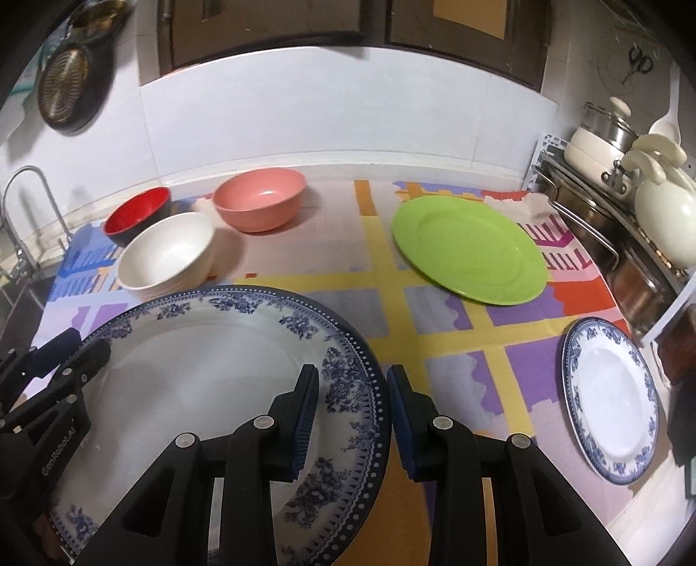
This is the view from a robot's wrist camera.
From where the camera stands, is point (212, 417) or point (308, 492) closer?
point (308, 492)
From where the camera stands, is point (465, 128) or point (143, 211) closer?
point (143, 211)
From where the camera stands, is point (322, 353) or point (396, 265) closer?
point (322, 353)
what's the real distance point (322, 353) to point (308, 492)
6.5 centimetres
